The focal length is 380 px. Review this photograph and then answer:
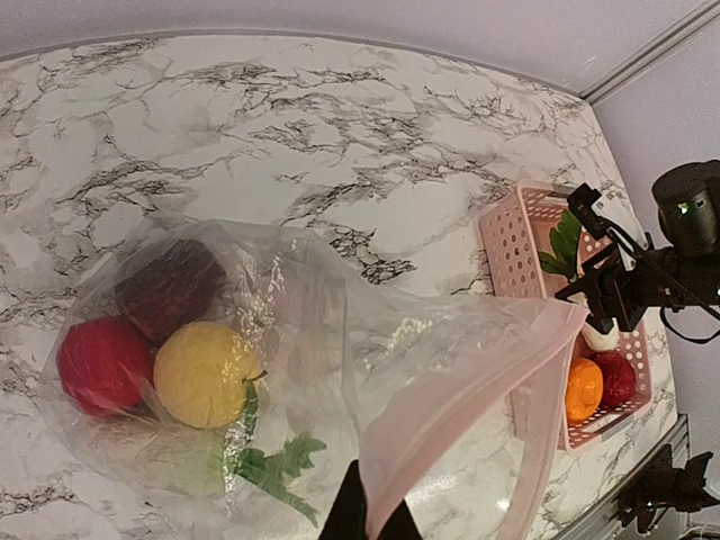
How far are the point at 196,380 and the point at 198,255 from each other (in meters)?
0.121

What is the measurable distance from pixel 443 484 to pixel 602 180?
591mm

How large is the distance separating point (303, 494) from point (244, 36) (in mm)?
501

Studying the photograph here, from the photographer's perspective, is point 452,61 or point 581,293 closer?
point 581,293

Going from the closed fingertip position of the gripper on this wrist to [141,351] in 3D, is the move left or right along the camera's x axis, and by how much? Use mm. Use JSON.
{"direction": "left", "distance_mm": 159}

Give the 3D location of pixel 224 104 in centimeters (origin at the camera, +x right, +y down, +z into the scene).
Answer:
(-15.0, -18.3, 35.3)

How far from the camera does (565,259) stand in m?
0.415

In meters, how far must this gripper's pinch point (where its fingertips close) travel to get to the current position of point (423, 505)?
0.296

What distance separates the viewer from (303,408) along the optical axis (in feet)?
1.013

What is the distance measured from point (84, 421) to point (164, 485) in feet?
0.265

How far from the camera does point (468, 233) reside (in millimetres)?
429

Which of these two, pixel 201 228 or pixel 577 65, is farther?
pixel 577 65

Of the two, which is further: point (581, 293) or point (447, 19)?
point (447, 19)

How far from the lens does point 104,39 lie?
315 millimetres

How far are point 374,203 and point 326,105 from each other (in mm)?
130

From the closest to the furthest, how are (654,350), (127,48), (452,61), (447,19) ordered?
(127,48) < (447,19) < (452,61) < (654,350)

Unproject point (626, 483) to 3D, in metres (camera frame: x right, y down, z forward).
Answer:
(0.415, 0.329, 0.450)

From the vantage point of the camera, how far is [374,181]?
15.64 inches

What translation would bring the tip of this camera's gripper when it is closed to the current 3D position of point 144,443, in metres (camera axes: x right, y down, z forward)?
(-0.166, 0.070, 0.138)

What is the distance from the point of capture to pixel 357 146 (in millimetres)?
401

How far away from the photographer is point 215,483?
25.7 centimetres

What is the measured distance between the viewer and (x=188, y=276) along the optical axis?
11.60 inches

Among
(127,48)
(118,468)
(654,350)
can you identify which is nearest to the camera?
(118,468)

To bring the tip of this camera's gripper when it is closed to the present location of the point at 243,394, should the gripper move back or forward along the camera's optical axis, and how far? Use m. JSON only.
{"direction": "forward", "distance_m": 0.146}

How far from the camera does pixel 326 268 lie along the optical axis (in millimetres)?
352

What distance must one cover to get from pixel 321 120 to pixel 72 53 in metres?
0.320

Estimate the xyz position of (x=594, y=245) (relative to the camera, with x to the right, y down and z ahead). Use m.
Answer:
(0.307, -0.043, 0.450)
